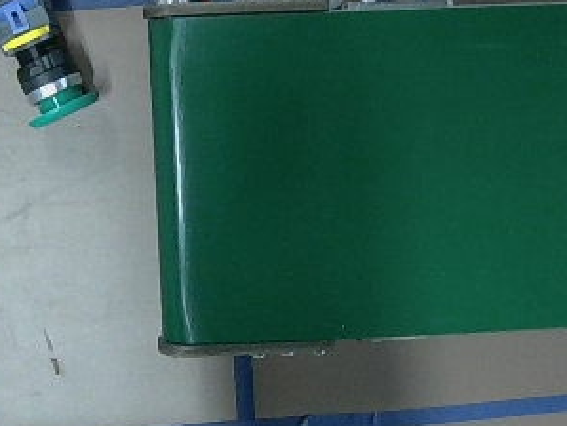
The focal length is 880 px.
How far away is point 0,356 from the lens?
1.535ft

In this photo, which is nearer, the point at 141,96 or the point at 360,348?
the point at 141,96

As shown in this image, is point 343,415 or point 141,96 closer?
point 141,96

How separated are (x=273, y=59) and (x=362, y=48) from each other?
4.0 cm

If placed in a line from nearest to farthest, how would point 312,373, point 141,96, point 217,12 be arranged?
1. point 217,12
2. point 141,96
3. point 312,373

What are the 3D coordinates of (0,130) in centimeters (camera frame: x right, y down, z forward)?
(-14.8, -4.3, 45.0)

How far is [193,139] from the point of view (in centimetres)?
39.1

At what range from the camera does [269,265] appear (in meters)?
0.40

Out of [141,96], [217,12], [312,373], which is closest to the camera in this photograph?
[217,12]

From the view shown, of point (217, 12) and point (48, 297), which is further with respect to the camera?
point (48, 297)

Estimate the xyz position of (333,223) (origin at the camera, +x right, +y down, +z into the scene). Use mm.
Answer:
(22, 5, 404)

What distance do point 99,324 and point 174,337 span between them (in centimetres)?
8.6

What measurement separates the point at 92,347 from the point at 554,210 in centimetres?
24.5

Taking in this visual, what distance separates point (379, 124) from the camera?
0.40 metres

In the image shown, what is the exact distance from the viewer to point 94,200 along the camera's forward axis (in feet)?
1.51

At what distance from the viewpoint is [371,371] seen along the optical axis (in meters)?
0.50

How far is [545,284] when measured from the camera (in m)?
0.42

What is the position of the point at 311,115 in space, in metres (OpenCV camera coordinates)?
(0.012, -0.044, 0.397)

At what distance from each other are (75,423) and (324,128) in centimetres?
21.9

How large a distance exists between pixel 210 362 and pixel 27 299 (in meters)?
0.10

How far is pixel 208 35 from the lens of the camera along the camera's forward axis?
0.38 meters

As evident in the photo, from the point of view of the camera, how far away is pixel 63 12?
445 mm

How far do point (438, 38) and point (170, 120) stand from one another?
0.407ft
